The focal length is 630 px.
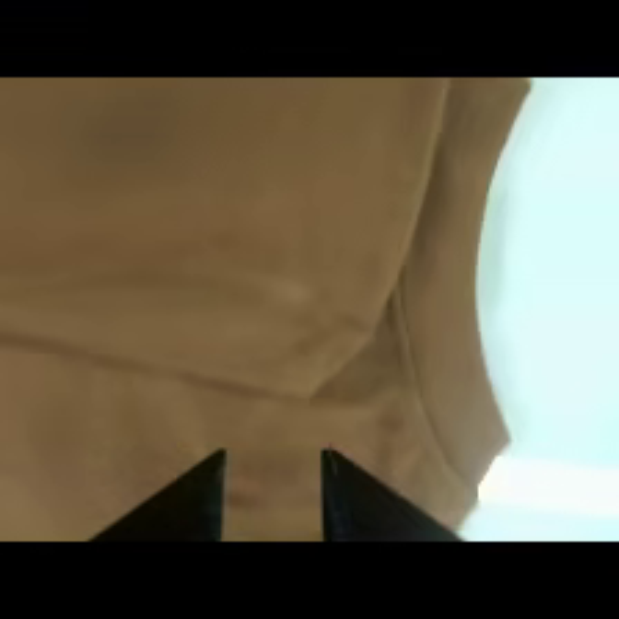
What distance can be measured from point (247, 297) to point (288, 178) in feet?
0.163

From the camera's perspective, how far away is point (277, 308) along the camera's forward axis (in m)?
0.250

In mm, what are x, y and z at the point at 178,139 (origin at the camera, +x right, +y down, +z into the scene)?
(-32, -73, 226)

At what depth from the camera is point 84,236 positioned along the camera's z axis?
248 mm

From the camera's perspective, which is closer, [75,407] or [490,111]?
[490,111]

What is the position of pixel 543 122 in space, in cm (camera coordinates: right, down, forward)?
(9.0, -7.2, 20.8)

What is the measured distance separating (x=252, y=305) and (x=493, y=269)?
0.091 meters

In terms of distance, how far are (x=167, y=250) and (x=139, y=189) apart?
2.5 centimetres

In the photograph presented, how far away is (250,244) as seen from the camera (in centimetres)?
24.0

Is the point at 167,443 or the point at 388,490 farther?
the point at 167,443

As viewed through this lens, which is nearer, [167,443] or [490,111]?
[490,111]

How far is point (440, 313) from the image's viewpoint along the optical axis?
243mm

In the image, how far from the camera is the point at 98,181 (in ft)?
0.777

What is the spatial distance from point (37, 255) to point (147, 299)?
0.047 meters

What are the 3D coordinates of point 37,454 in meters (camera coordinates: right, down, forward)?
(-0.109, 0.052, 0.300)

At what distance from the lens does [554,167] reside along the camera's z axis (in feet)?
0.700

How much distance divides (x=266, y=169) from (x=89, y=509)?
191mm

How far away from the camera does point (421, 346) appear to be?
252mm

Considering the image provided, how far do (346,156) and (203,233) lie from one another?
61 millimetres

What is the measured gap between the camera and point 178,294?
253 millimetres

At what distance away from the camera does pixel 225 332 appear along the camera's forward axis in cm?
25.9
